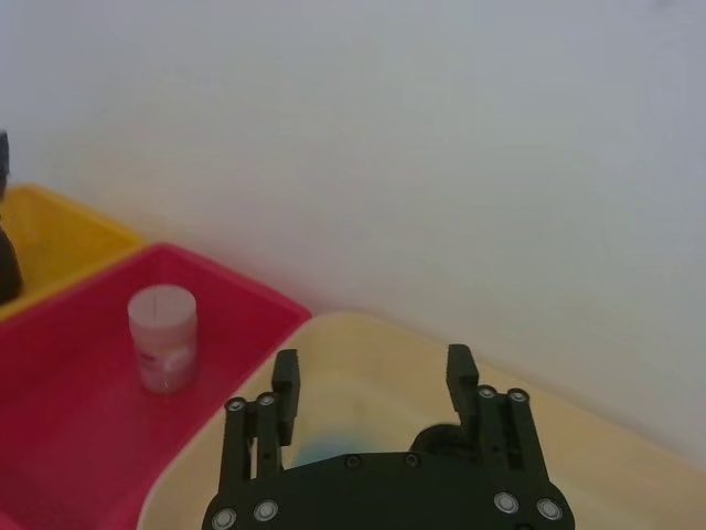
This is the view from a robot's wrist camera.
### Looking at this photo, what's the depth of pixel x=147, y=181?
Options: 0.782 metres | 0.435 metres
0.435 metres

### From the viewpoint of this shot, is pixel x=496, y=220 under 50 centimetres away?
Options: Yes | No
Yes

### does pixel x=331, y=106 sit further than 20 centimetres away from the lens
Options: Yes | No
Yes

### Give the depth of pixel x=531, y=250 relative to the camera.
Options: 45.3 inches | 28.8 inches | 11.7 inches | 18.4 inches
11.7 inches

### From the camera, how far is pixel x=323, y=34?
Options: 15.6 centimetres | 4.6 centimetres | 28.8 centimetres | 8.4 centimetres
28.8 centimetres

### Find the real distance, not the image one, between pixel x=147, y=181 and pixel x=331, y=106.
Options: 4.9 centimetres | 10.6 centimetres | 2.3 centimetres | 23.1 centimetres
23.1 centimetres

